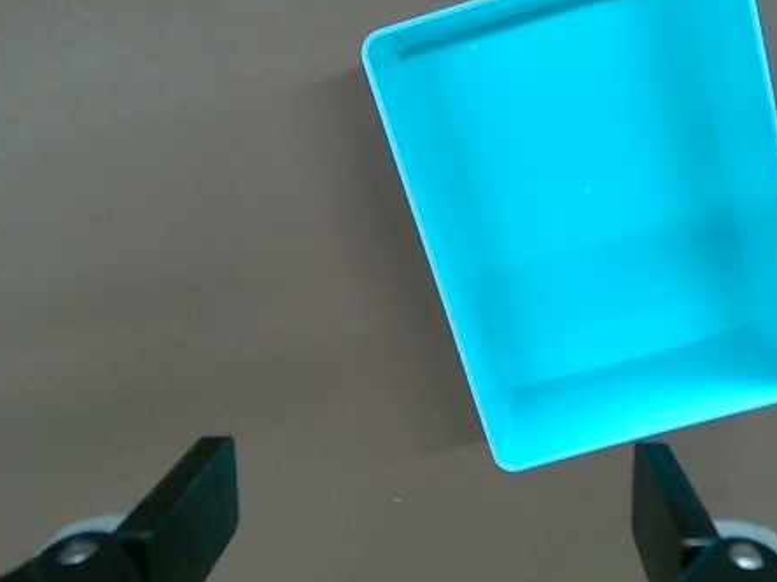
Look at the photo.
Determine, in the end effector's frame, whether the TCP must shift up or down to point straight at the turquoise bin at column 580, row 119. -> up
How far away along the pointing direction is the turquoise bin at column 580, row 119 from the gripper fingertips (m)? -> 0.375
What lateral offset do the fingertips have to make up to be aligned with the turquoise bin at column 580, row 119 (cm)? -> 8.8 to the right
